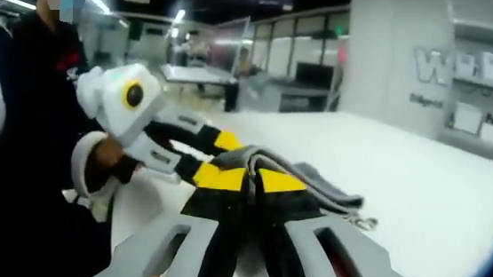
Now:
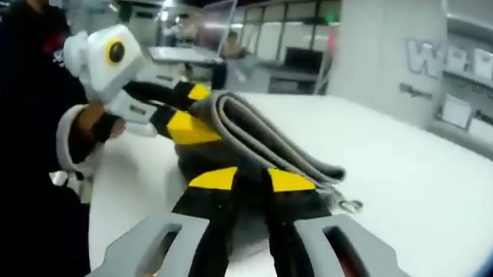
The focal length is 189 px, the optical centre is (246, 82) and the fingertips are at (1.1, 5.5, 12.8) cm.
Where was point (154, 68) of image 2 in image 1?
[174, 106]
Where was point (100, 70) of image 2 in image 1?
[118, 114]
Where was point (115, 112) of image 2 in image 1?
[136, 156]
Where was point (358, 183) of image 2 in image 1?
[372, 201]
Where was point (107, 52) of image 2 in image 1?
[125, 95]
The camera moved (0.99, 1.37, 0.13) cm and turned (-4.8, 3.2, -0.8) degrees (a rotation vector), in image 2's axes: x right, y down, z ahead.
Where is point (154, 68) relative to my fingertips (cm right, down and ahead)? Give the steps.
In image 1: (174, 106)
Lens distortion: too large to triangulate
Estimated depth ≈ 21.5 cm
Right of the camera ≈ -11.4 cm
Down from the camera ≈ -1.8 cm
Offset = (right, down, depth) - fingertips = (-11.4, -1.8, 21.5) - (1.1, 5.5, 12.8) = (-12.5, -7.3, 8.7) cm
Between the fingers? no
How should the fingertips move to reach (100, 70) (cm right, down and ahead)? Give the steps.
In image 1: (118, 114)
Lens distortion: too large to triangulate
Estimated depth ≈ 14.9 cm
Right of the camera ≈ -14.7 cm
Down from the camera ≈ -1.3 cm
Offset = (right, down, depth) - fingertips = (-14.7, -1.3, 14.9) - (1.1, 5.5, 12.8) = (-15.8, -6.8, 2.1) cm
Between the fingers? no
